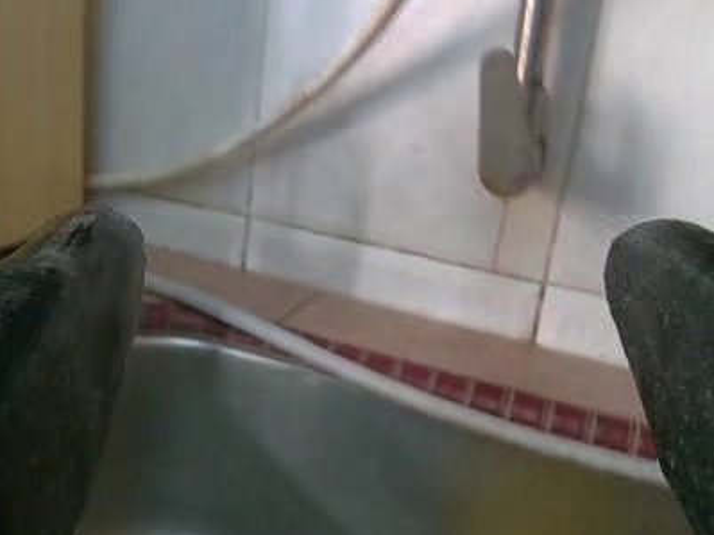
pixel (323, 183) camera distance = 44.7cm
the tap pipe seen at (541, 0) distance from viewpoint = 34.7cm
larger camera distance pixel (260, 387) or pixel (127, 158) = pixel (127, 158)
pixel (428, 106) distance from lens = 41.2cm
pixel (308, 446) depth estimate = 39.5cm
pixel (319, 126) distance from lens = 43.7cm
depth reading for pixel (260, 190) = 46.2cm
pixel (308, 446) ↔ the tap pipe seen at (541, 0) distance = 26.0cm
